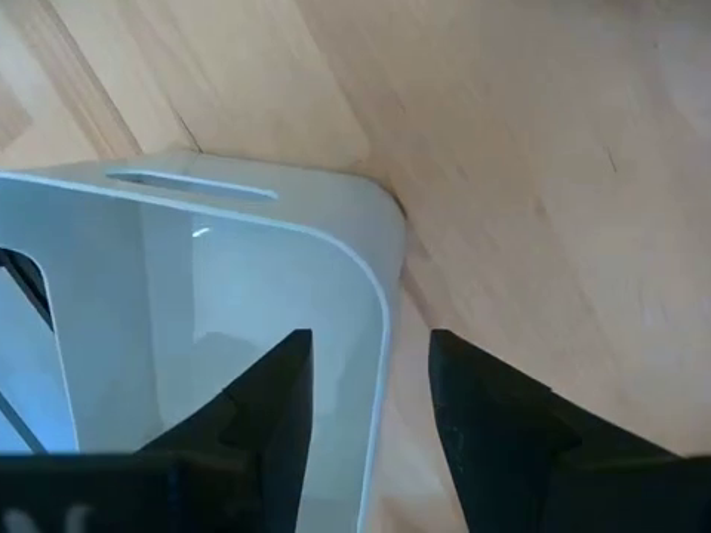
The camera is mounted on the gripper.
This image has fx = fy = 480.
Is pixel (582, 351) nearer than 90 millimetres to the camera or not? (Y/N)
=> N
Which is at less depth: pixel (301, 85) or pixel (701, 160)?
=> pixel (701, 160)
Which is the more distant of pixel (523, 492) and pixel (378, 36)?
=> pixel (378, 36)
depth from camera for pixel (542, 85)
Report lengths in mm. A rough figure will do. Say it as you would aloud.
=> one hundred fifty-four millimetres
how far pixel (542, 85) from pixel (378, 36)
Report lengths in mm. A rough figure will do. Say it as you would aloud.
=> fifty-six millimetres
